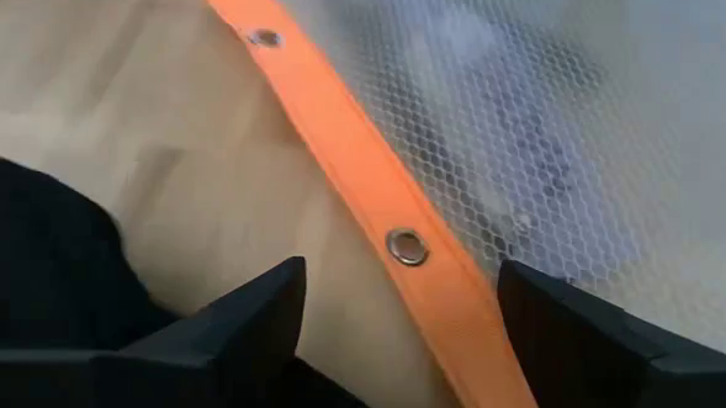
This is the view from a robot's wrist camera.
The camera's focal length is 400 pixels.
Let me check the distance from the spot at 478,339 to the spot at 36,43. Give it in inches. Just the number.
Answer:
11
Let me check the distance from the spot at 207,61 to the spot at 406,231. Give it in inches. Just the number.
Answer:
5
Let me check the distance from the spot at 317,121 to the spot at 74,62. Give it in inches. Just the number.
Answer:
6
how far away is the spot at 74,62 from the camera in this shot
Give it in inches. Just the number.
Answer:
8
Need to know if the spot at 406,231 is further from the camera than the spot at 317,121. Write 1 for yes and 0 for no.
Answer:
0
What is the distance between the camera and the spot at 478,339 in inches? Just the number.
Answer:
4
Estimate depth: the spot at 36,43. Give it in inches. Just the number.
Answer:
9
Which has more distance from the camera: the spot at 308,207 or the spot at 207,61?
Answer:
spot at 207,61
